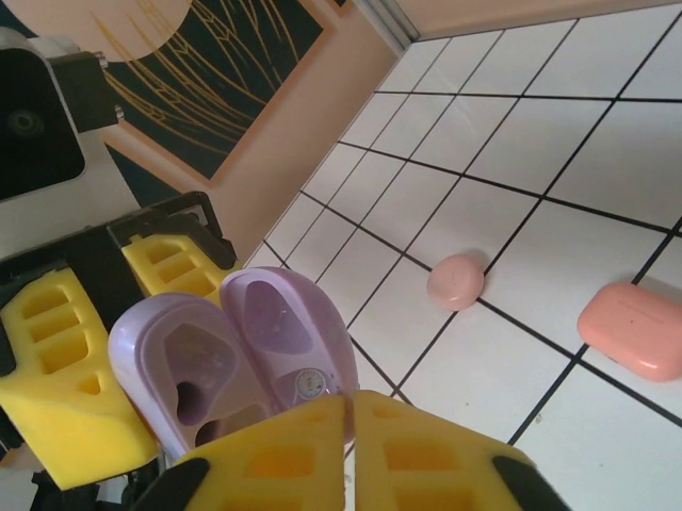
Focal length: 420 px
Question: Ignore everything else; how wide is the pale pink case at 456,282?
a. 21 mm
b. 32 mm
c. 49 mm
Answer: c.

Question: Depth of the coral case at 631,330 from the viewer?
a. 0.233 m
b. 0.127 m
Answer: a.

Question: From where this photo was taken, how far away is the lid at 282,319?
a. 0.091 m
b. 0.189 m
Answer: a.

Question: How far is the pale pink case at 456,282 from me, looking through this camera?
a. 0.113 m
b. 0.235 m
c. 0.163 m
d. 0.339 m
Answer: d.

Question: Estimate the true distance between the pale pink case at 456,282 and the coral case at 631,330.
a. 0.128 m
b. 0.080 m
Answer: a.

